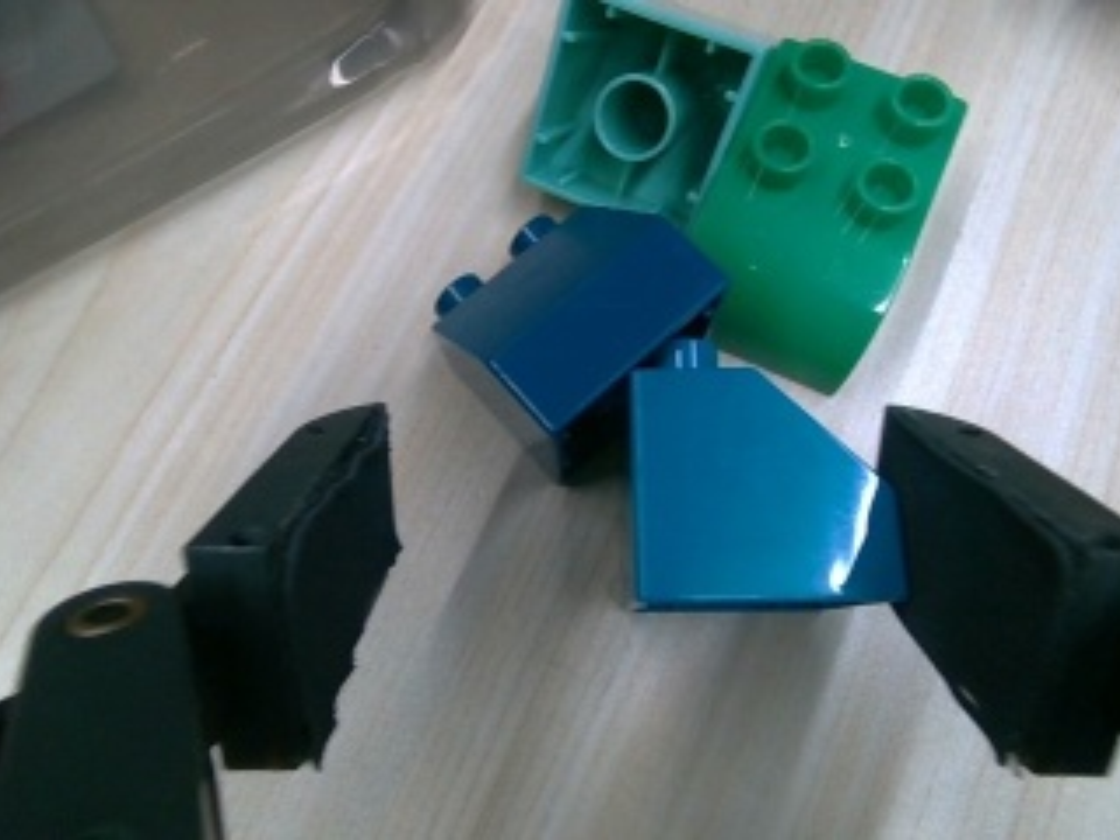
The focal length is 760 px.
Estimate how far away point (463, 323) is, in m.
0.111
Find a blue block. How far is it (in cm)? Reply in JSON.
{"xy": [764, 512], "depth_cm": 9.2}
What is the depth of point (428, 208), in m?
0.140
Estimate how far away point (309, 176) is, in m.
0.143
